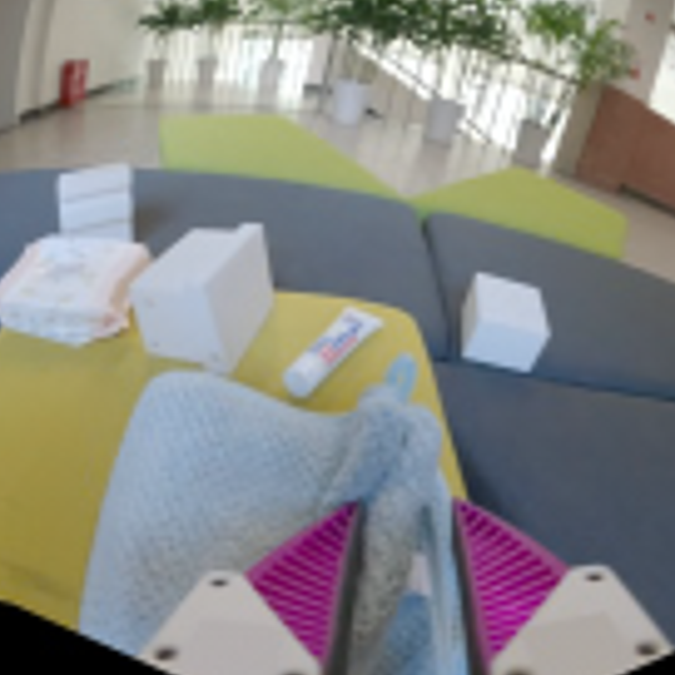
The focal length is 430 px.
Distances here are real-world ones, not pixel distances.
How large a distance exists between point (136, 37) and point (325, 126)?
423.3 cm

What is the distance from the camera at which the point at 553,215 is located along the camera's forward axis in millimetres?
1031

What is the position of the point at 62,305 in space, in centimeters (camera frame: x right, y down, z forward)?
(-22.8, -2.6, 30.0)

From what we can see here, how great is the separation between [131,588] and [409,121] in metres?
5.077

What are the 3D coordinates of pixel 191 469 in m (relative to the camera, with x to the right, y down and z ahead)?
(-0.072, 0.062, 0.194)

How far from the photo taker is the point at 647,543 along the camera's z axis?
274 mm

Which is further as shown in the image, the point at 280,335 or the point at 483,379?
the point at 483,379

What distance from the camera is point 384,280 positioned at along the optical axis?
1.872ft

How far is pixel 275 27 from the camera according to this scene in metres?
4.861

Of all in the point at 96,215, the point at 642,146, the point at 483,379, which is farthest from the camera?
the point at 642,146

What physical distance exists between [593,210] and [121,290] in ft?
4.463

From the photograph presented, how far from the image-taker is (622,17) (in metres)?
2.709

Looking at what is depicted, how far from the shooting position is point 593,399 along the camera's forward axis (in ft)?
1.407

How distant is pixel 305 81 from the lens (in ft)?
17.413

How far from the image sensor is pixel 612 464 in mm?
350

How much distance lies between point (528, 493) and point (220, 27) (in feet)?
21.770

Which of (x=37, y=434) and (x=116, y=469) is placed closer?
(x=116, y=469)

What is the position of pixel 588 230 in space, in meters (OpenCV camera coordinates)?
(0.660, -0.290, 0.996)

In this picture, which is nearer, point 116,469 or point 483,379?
point 116,469

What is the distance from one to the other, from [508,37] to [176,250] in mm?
4227

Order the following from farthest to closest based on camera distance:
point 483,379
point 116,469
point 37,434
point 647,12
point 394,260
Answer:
point 647,12
point 394,260
point 483,379
point 37,434
point 116,469

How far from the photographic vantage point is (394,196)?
872mm

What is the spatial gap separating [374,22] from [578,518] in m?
3.973
